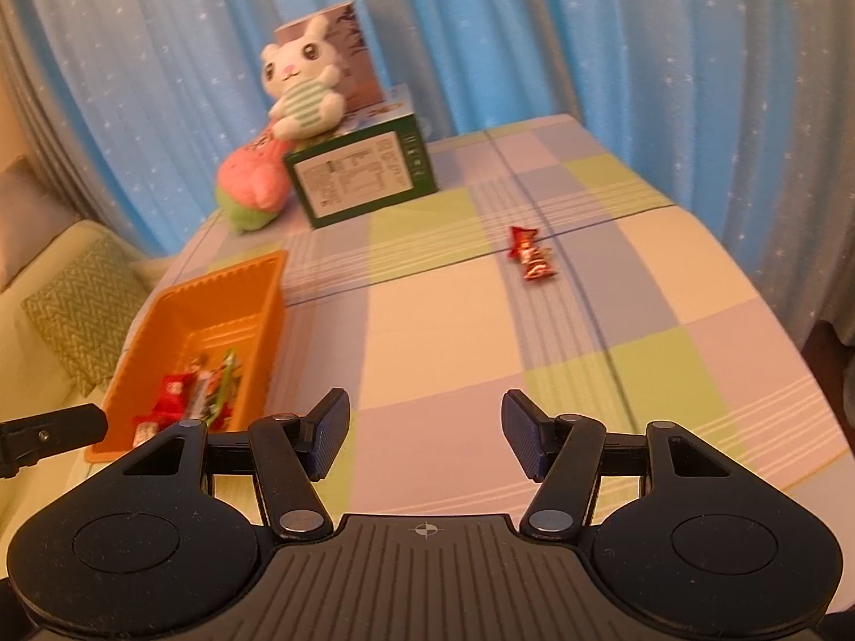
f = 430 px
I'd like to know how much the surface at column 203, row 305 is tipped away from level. 76°.
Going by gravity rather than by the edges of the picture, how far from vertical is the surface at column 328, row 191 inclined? 3°.
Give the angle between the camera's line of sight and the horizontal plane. 43°.
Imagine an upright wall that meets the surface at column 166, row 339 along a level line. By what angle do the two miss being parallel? 12°.
